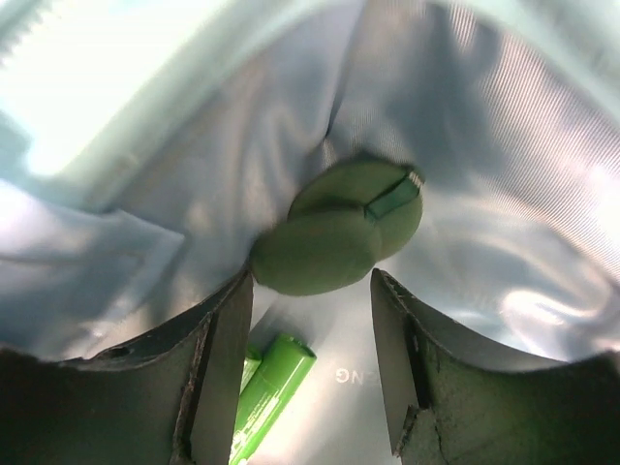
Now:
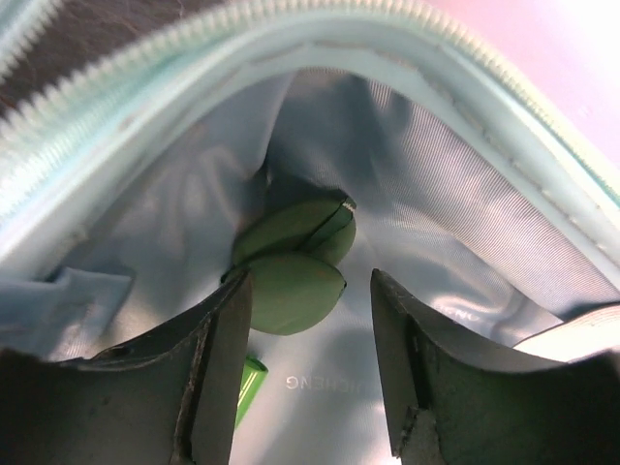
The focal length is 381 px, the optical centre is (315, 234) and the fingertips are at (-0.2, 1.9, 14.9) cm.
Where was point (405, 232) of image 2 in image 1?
[480, 215]
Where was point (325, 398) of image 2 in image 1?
[376, 395]
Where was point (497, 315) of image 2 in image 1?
[590, 319]
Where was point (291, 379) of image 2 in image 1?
[341, 371]
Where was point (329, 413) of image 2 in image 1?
[378, 411]
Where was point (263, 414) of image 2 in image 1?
[310, 407]
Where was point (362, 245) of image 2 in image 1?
[428, 230]
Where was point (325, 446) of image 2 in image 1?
[374, 447]
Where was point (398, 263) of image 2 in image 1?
[468, 252]
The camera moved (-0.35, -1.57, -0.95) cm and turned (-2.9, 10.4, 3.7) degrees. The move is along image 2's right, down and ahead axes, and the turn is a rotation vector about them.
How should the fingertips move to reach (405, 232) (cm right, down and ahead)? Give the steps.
Match in image 1: (480, 215)
Lens distortion: small
Without the rotation = (480, 215) rotated by (2.9, -10.4, -3.7) degrees = (402, 189)
Parallax in y = 189 − 232 = -43 px
Pixels from centre = 189 − 234 = -45 px
Depth = (focal length × move down − pixels from centre × move ahead) / parallax = (381 × (-1.57) − (-45) × (-0.95)) / (-43) = (-598.17 − 42.75) / (-43) = -640.92 / (-43) = 14.9 cm
Right of the camera = (x − centre x) × depth / focal length = (405 − 315) × 14.9 / 381 = 3.5 cm
Down from the camera = (y − centre y) × depth / focal length = (232 − 234) × 14.9 / 381 = -0.1 cm
Offset = (right, down, depth) − fingertips = (3.5, -0.1, 14.9) − (-0.2, 1.9, 14.9) = (3.7, -2.0, 0.0) cm
Between the fingers? maybe
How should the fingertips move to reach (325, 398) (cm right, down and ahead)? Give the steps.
Match in image 1: (376, 395)
Lens distortion: small
Without the rotation = (376, 395) rotated by (2.9, -10.4, -3.7) degrees = (315, 369)
Parallax in y = 369 − 398 = -29 px
Pixels from centre = 369 − 234 = 135 px
Depth = (focal length × move down − pixels from centre × move ahead) / parallax = (381 × (-1.57) − 135 × (-0.95)) / (-29) = (-598.17 − (-128.25)) / (-29) = -469.92 / (-29) = 16.2 cm
Right of the camera = (x − centre x) × depth / focal length = (325 − 315) × 16.2 / 381 = 0.4 cm
Down from the camera = (y − centre y) × depth / focal length = (398 − 234) × 16.2 / 381 = 7.0 cm
Offset = (right, down, depth) − fingertips = (0.4, 7.0, 16.2) − (-0.2, 1.9, 14.9) = (0.6, 5.1, 1.3) cm
Between the fingers? no
